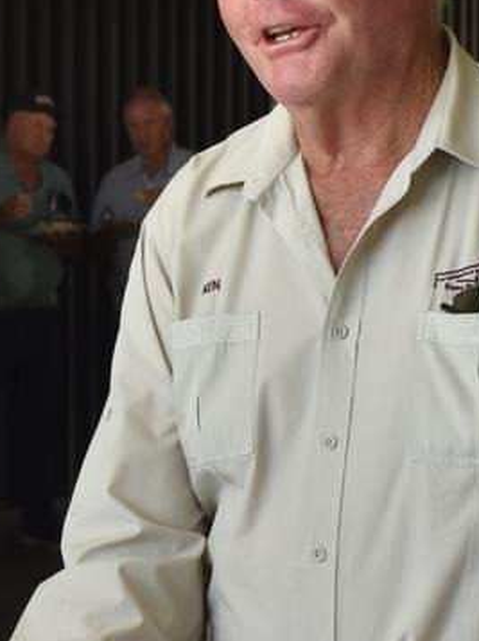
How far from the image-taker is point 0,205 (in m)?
8.31

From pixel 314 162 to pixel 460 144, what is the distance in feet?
0.52

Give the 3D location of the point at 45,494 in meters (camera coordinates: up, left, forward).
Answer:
(-0.73, 0.81, 8.58)

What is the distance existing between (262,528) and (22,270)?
6599mm

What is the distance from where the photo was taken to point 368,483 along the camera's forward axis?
1.79 meters

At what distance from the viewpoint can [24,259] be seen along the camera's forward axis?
8.38 meters

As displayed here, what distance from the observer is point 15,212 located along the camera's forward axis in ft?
27.2

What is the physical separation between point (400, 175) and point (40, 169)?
669 centimetres

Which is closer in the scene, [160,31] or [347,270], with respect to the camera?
[347,270]

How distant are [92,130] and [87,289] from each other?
0.78 m

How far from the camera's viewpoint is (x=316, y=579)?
180 cm

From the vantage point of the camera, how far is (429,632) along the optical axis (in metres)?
1.76

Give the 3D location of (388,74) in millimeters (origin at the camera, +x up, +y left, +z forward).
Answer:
(215, -131, 1818)

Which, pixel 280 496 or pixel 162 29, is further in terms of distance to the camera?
pixel 162 29

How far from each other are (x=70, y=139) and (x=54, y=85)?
26 cm

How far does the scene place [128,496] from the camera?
1.92 m

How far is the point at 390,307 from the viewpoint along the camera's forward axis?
71.6 inches

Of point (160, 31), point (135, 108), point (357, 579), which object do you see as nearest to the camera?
point (357, 579)

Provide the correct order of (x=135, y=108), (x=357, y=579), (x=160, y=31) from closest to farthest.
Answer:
(x=357, y=579), (x=135, y=108), (x=160, y=31)

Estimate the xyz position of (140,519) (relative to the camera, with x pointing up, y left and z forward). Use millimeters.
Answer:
(-185, 92, 1901)

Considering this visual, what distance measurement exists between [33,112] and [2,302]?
2.56 ft

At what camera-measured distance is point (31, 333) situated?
855cm
